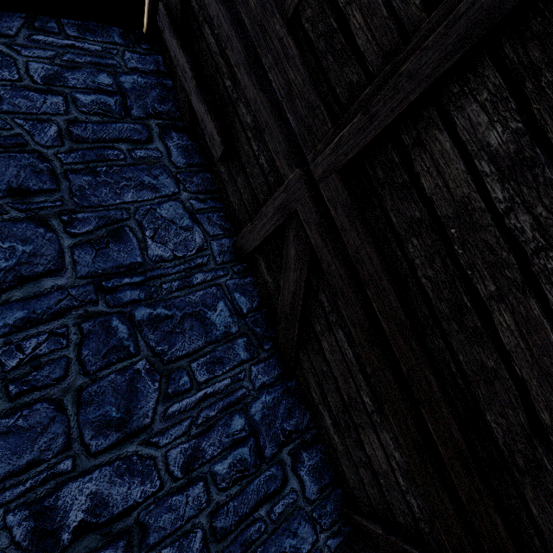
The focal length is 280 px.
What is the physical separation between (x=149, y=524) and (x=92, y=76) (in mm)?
4049

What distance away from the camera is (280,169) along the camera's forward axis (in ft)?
6.75

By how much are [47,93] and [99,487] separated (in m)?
3.36

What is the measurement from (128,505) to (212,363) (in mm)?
1126

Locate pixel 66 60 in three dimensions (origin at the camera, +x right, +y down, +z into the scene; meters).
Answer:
(-2.09, -2.15, 2.75)

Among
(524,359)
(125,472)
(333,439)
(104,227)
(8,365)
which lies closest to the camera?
(524,359)

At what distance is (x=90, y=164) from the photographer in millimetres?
2561

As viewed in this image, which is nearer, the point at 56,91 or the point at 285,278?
the point at 285,278

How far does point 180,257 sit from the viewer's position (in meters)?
2.71

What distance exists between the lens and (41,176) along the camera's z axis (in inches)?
92.2

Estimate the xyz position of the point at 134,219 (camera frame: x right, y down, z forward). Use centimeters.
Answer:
(-134, -54, 261)

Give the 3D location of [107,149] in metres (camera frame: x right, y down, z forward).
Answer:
(-1.64, -1.24, 2.68)

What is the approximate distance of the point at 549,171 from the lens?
102 centimetres

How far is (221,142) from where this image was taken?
252cm

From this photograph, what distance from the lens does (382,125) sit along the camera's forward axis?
54.0 inches

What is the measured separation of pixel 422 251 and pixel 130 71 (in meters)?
3.59

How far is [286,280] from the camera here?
2.42m

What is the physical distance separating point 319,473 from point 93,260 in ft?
9.49

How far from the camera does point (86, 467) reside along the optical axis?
1.94 metres

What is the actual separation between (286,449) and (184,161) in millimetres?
3161

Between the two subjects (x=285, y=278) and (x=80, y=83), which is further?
(x=80, y=83)

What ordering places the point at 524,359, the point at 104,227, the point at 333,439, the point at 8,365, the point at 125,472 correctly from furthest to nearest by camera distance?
the point at 333,439, the point at 104,227, the point at 125,472, the point at 8,365, the point at 524,359

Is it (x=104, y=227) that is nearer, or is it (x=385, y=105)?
(x=385, y=105)
